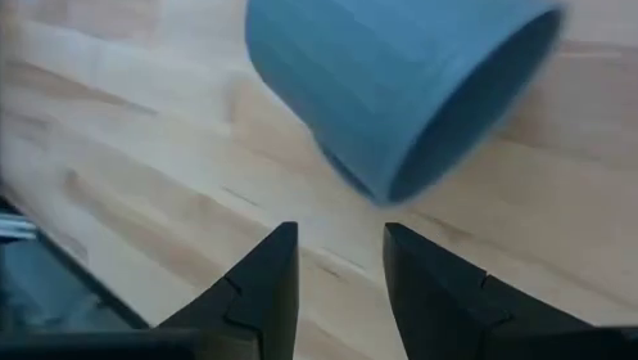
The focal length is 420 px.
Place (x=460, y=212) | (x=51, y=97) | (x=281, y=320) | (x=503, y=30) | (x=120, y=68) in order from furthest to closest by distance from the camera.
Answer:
1. (x=51, y=97)
2. (x=120, y=68)
3. (x=460, y=212)
4. (x=503, y=30)
5. (x=281, y=320)

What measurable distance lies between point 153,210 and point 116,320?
0.14 m

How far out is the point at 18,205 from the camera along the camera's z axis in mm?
505

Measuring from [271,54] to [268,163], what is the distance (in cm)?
11.7

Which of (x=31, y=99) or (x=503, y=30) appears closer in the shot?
(x=503, y=30)

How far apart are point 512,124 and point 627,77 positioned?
40 mm

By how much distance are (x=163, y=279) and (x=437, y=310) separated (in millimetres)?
305

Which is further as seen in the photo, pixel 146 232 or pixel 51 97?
pixel 51 97

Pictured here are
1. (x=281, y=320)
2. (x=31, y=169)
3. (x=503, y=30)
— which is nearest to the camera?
(x=281, y=320)

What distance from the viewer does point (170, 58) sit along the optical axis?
295 millimetres

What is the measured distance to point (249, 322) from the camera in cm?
5.9

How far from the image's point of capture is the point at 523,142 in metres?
0.17

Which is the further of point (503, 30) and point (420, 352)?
point (503, 30)

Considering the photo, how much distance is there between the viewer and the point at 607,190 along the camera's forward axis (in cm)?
15.4

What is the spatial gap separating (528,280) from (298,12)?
140 millimetres

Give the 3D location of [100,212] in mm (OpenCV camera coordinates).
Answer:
(-203, 30, 386)

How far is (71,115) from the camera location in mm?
395

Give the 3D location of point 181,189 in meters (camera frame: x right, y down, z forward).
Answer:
(-0.102, 0.007, 0.308)

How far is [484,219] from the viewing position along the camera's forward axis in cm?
18.2

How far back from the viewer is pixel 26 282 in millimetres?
524

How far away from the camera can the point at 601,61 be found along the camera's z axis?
5.87 inches

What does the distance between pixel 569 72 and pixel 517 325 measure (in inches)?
5.11

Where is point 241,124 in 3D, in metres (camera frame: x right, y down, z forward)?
(-0.048, -0.035, 0.261)
